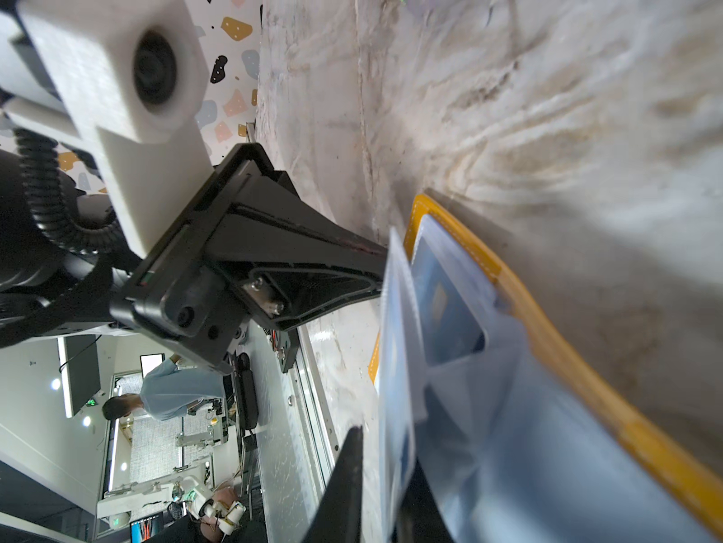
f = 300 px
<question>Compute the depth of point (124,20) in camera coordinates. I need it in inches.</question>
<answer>The distance between the lens and point (124,20) is 3.0in.</answer>
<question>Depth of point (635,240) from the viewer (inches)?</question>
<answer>From the viewpoint of this photo, point (635,240) is 2.5in away.</answer>
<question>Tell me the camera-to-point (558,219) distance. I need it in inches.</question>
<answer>From where the picture was taken, point (558,219) is about 3.1in away.</answer>
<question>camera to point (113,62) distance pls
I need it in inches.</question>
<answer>The range from the camera to point (113,62) is 2.9in.</answer>
